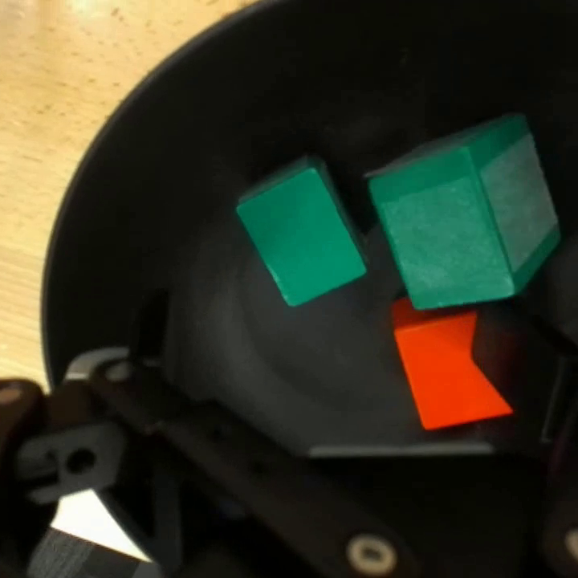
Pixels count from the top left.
Q: The orange-red block @ (441, 369) stays put; if you carried the bright green block @ (299, 233) there, would you move it right or left across the image?
A: Right
Q: Tell me: right or left, which way does the grey-faced green block @ (465, 213) have to move to be centred across the width of the photo?
A: Left
Q: In image coordinates, must the bright green block @ (299, 233) move up or down to reach the orange-red block @ (441, 369)?
A: Down
